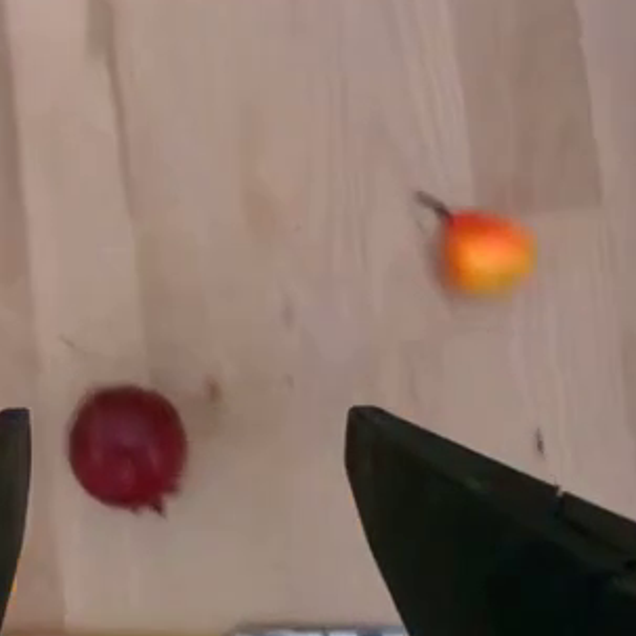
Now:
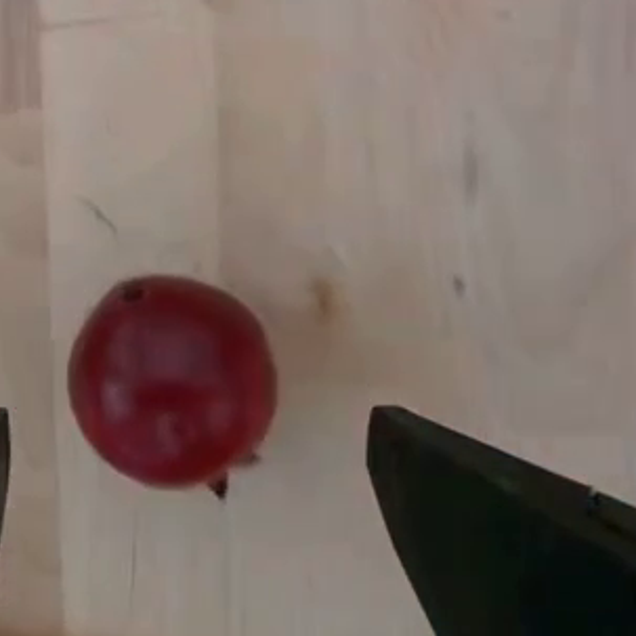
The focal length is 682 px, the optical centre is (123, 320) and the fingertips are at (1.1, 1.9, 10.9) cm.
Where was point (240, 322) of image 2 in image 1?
[164, 410]
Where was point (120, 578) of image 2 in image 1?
[99, 577]
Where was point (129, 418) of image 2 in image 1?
[103, 466]
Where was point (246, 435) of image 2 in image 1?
[172, 474]
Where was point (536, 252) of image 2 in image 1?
[329, 360]
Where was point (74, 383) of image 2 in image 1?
[71, 449]
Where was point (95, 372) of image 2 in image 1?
[84, 442]
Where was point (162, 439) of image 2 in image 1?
[123, 477]
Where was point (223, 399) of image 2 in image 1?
[157, 453]
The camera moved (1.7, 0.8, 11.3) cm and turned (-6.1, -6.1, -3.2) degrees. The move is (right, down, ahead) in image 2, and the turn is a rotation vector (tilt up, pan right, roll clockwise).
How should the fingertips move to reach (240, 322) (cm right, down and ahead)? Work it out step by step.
Same point in image 1: (164, 410)
Lens distortion: small
Without the rotation = (164, 410) rotated by (6.1, 6.1, 3.2) degrees = (234, 342)
Disparity in y = 342 − 322 = 20 px
Pixels from centre = 342 − 320 = 22 px
Depth = (focal length × move down − pixels from centre × move ahead) / disparity = (682 × 0.8 − 22 × 11.3) / 20 = (545.6 − 248.6) / 20 = 297 / 20 = 14.8 cm
Right of the camera = (x − centre x) × depth / focal length = (240 − 123) × 14.8 / 682 = 2.5 cm
Down from the camera = (y − centre y) × depth / focal length = (322 − 320) × 14.8 / 682 = 0.0 cm
Offset = (right, down, depth) − fingertips = (2.5, 0.0, 14.8) − (1.1, 1.9, 10.9) = (1.4, -1.9, 3.9) cm
Between the fingers? no
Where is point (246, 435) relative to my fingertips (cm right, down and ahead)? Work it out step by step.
Same point in image 1: (172, 474)
Lens distortion: small
Without the rotation = (172, 474) rotated by (6.1, 6.1, 3.2) degrees = (238, 405)
Disparity in y = 405 − 435 = -30 px
Pixels from centre = 405 − 320 = 85 px
Depth = (focal length × move down − pixels from centre × move ahead) / disparity = (682 × 0.8 − 85 × 11.3) / (-30) = (545.6 − 960.5) / (-30) = -414.9 / (-30) = 13.8 cm
Right of the camera = (x − centre x) × depth / focal length = (246 − 123) × 13.8 / 682 = 2.5 cm
Down from the camera = (y − centre y) × depth / focal length = (435 − 320) × 13.8 / 682 = 2.3 cm
Offset = (right, down, depth) − fingertips = (2.5, 2.3, 13.8) − (1.1, 1.9, 10.9) = (1.4, 0.4, 2.9) cm
Between the fingers? no
